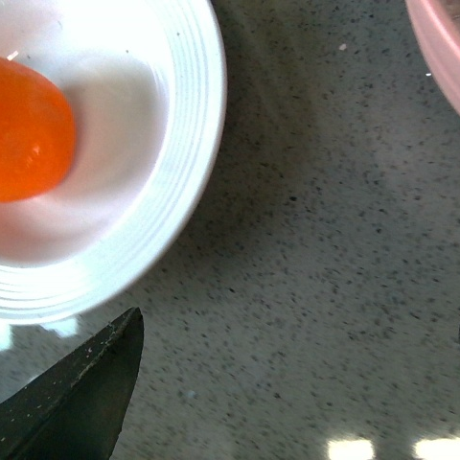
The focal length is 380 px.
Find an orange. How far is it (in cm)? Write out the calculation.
Pixel: (17, 115)
Edge pixels: (19, 64), (19, 198)
Apparent span = 198 − 64 = 134 px
Actual span ≈ 6.7 cm
Depth = focal length × actual span / apparent span = 380 × 6.7 / 134 = 19.0 cm
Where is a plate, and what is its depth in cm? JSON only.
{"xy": [137, 66], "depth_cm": 21.3}
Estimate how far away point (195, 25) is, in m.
0.17
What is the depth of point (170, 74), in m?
0.19
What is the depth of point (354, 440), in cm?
18.0
